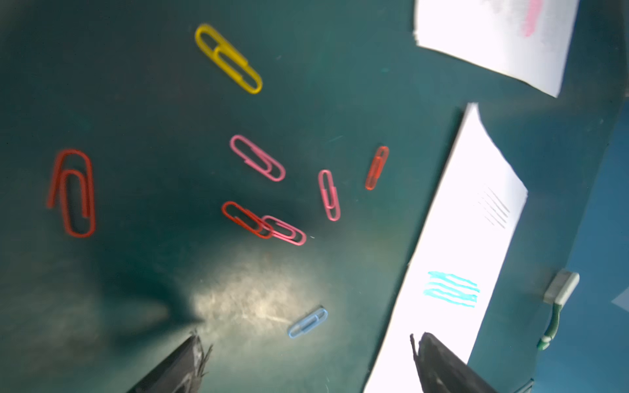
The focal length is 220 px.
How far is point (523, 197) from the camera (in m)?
0.295
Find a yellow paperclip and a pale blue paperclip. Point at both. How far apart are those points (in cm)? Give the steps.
Yellow paperclip: at (228, 58), depth: about 9.3 cm
Pale blue paperclip: at (308, 323), depth: about 14.3 cm
Gap across the image: about 13.2 cm
Depth gap = 14.3 - 9.3 = 5.0 cm
Distance = sqrt(gap across the image^2 + depth gap^2) = sqrt(13.2^2 + 5.0^2) = 14.1 cm
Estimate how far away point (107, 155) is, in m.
0.080
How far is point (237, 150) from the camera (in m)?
0.101
